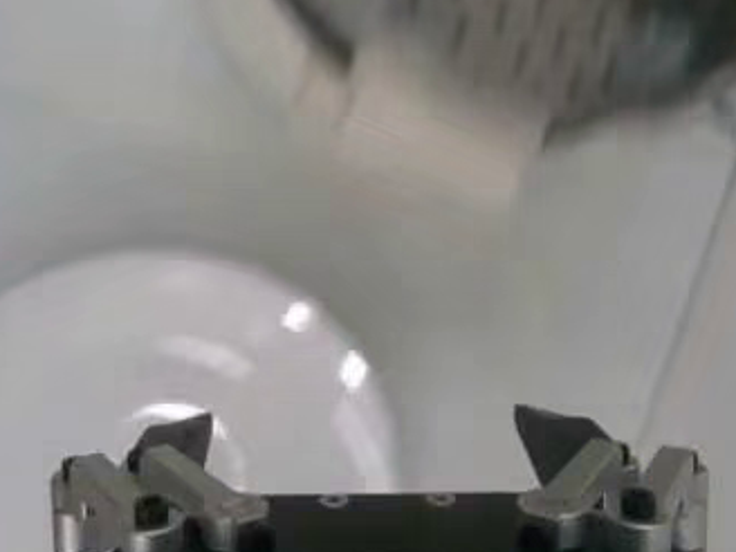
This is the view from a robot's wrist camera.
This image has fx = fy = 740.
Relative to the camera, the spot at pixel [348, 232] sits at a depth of 49cm.
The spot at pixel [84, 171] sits 43cm from the camera.
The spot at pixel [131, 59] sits 43cm from the camera.
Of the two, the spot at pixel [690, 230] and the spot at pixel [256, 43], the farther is the spot at pixel [690, 230].
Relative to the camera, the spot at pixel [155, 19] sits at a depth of 43cm.
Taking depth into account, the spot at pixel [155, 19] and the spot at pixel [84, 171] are 10cm apart.
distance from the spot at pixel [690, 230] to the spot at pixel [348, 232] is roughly 28cm
